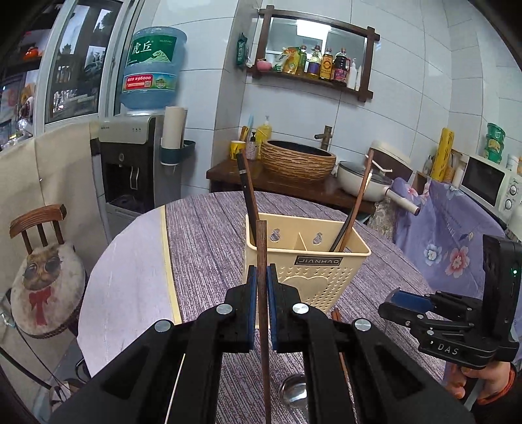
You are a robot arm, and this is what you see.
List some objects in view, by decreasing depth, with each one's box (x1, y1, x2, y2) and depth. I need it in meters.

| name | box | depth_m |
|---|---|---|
| yellow pump bottle | [255, 115, 272, 159] | 1.100 |
| woven brown basin | [261, 140, 336, 181] | 0.808 |
| white pot | [337, 162, 392, 202] | 0.801 |
| black water dispenser | [99, 114, 181, 238] | 0.706 |
| paper towel roll | [161, 107, 187, 149] | 0.626 |
| beige plastic utensil holder | [243, 213, 371, 313] | 0.251 |

